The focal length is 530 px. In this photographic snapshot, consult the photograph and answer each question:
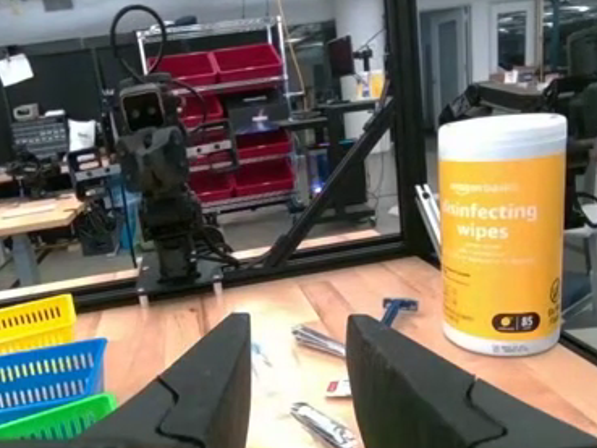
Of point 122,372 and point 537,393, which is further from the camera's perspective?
point 122,372

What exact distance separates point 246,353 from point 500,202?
1.300 ft

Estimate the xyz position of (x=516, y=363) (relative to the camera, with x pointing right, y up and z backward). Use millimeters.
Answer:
(196, -127, -485)

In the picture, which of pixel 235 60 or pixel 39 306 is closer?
pixel 39 306

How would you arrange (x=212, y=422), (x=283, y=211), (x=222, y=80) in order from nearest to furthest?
(x=212, y=422) < (x=222, y=80) < (x=283, y=211)

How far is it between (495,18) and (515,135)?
15.859 feet

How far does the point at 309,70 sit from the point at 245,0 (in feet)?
2.650

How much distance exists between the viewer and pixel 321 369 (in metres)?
0.504

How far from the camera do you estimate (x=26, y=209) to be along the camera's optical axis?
7.114 feet

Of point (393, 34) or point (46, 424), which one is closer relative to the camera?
point (46, 424)

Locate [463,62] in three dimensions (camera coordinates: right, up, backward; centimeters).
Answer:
(141.0, 139.1, -472.9)

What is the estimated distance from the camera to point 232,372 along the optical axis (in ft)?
0.257

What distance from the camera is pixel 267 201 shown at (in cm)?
464.1

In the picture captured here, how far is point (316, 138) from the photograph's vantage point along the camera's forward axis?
4.332 meters

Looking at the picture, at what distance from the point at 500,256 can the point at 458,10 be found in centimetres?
474.7

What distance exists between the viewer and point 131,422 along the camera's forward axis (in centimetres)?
6.1

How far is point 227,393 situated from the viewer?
7.5 centimetres

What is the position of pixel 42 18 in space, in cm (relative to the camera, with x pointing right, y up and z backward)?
(-210.9, 169.3, -421.3)

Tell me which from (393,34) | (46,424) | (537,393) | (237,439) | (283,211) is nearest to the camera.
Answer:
(237,439)

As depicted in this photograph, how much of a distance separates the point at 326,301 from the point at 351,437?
29.4 cm

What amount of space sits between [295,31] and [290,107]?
28.81 inches

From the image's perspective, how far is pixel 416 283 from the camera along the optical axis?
0.701 meters

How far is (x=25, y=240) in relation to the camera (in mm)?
2117
